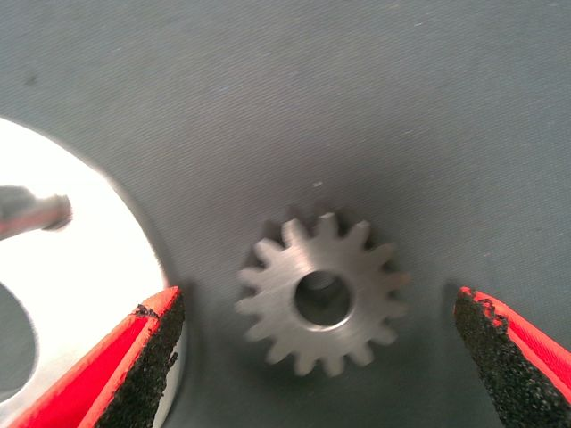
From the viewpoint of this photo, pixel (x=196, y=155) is 103 mm away.
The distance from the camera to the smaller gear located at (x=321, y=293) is 108 mm.
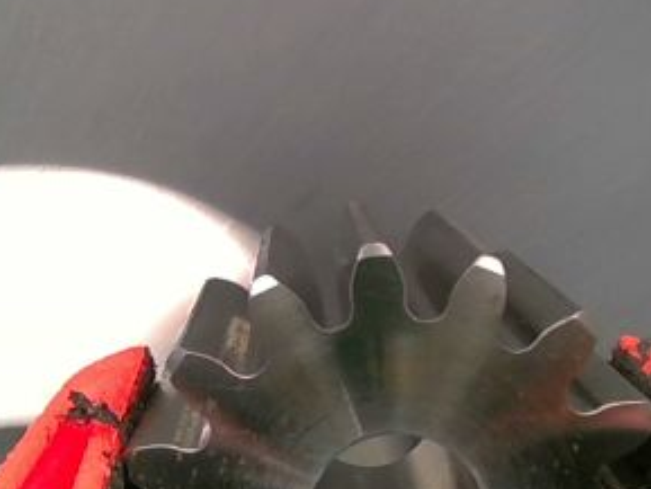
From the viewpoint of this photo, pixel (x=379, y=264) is 77 mm away.
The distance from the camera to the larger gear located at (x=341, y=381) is 78 mm.
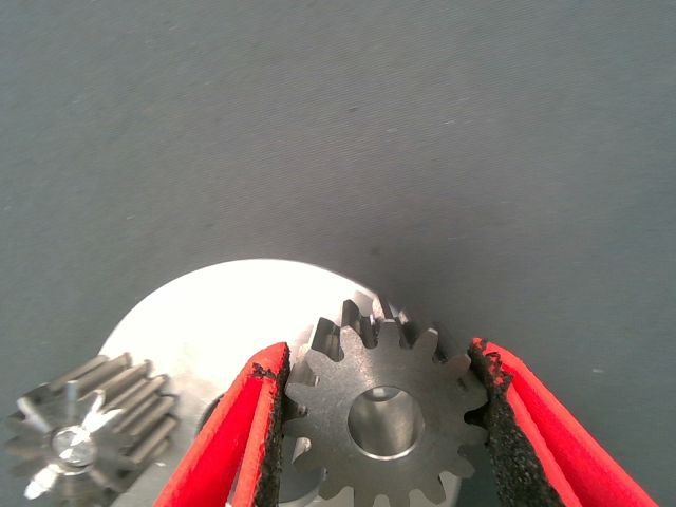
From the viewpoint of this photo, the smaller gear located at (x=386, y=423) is 85 mm away.
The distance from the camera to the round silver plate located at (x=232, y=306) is 142 mm.
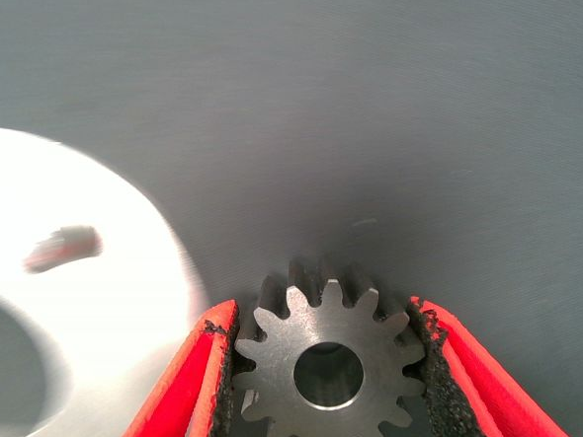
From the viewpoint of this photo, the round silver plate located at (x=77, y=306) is 109 mm away.
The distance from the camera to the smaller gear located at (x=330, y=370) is 88 mm.
